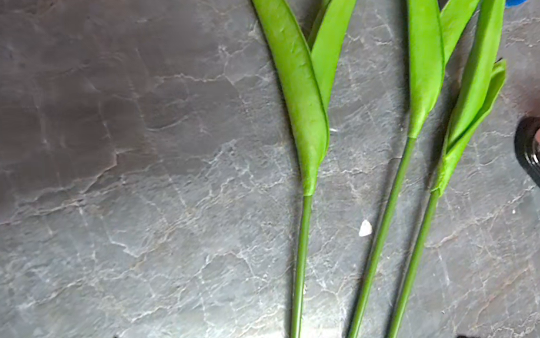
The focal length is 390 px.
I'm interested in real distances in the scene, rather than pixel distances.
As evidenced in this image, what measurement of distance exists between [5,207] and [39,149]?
0.023 meters

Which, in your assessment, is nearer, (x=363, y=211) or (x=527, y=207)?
(x=363, y=211)

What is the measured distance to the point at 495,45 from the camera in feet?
0.730

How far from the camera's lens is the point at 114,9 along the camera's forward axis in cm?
16.7

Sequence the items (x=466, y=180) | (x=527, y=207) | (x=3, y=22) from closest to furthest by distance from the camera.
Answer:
1. (x=3, y=22)
2. (x=466, y=180)
3. (x=527, y=207)

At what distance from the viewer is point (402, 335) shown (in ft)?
0.769

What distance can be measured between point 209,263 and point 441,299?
150mm

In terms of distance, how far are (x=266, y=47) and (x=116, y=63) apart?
0.224ft

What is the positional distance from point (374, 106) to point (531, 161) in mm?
133

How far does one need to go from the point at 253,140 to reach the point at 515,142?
7.66 inches

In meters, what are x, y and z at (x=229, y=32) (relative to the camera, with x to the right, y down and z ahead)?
(-0.018, -0.061, 0.186)

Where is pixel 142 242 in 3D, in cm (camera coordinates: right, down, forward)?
(-5.4, 2.8, 17.7)

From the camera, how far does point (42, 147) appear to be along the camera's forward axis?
16.1cm

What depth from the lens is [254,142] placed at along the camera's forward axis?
194mm

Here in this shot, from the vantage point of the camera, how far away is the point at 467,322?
254 mm

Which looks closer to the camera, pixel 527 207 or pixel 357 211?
pixel 357 211

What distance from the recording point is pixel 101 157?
0.554 feet

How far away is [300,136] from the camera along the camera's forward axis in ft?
0.631

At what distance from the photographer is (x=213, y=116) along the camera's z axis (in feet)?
0.607

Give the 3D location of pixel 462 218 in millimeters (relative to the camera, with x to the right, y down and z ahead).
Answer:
(124, 29, 249)

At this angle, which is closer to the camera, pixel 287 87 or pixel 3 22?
pixel 3 22

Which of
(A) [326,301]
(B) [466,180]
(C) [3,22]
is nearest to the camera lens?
(C) [3,22]

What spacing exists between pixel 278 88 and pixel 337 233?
0.259 feet
